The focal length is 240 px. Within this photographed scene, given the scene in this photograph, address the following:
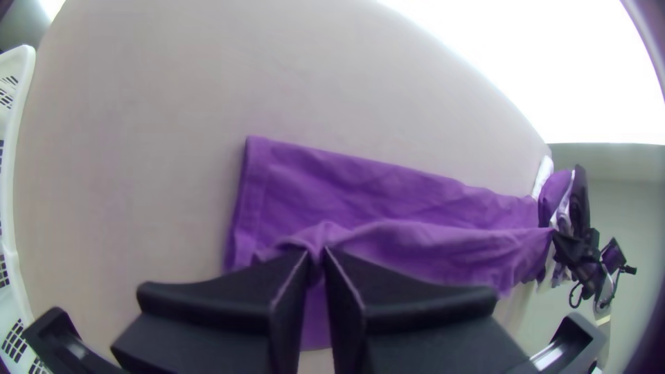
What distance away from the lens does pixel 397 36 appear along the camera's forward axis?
231mm

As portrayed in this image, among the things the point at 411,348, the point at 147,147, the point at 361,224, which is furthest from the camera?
the point at 361,224

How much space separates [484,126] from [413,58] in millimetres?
173

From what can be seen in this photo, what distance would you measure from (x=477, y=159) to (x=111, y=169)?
431 mm

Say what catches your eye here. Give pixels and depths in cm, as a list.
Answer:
- shirt [360, 188]: 20.7 cm

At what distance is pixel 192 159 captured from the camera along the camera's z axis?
0.540 feet

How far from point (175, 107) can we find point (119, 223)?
4.09 inches

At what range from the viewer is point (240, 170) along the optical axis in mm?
178

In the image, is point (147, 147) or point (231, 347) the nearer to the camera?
point (231, 347)

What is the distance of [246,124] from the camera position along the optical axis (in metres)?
0.178

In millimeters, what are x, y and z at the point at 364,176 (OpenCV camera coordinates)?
(43, -13, 205)

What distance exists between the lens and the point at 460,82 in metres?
0.277

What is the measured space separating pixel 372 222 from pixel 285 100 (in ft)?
0.416

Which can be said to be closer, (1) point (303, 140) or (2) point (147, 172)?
(2) point (147, 172)

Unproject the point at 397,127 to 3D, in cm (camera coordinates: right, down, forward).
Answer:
(8.5, -6.6, 23.2)

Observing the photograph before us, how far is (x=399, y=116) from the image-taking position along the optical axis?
23.2 centimetres

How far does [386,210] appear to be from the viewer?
0.727 feet

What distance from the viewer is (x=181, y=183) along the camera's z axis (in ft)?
0.532
